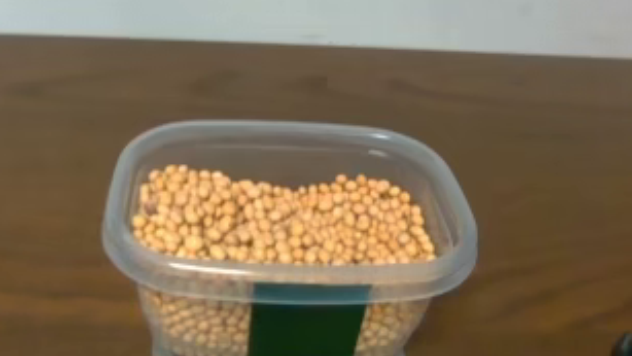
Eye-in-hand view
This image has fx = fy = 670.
- The surface at (27,19) and the surface at (287,217): which of them is farther from the lens?
- My answer is the surface at (27,19).
- The surface at (13,124) and the surface at (328,202): which of them is farther from the lens?
- My answer is the surface at (13,124).
- Would you say the surface at (29,50) lies more than 800 mm from where the camera is? Return a boolean.
- False
